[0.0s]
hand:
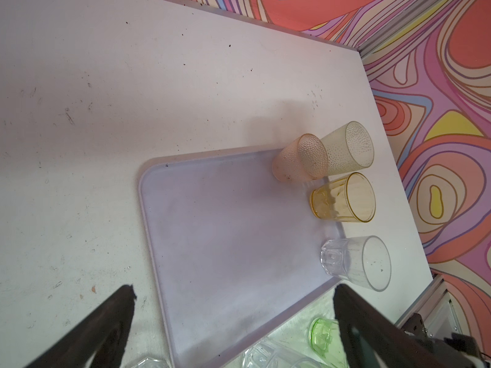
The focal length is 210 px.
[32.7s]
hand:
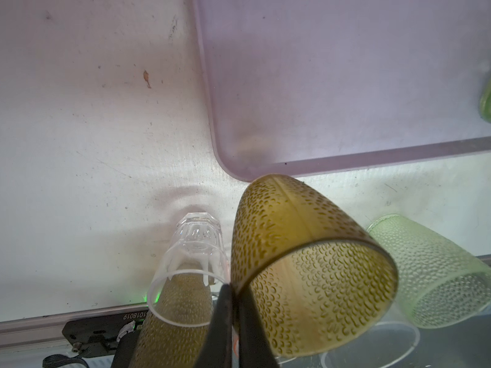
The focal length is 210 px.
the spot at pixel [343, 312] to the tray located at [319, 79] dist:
142mm
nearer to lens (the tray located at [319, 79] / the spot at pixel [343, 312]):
The spot at pixel [343, 312]
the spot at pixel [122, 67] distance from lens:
137mm
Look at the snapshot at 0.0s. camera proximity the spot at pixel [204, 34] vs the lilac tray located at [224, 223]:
The lilac tray located at [224, 223]
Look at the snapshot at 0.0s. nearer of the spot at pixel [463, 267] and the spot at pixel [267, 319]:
The spot at pixel [267, 319]
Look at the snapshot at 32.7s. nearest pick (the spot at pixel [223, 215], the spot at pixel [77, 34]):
The spot at pixel [77, 34]
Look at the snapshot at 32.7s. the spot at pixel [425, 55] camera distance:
158mm
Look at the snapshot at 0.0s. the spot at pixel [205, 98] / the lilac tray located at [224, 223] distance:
203mm
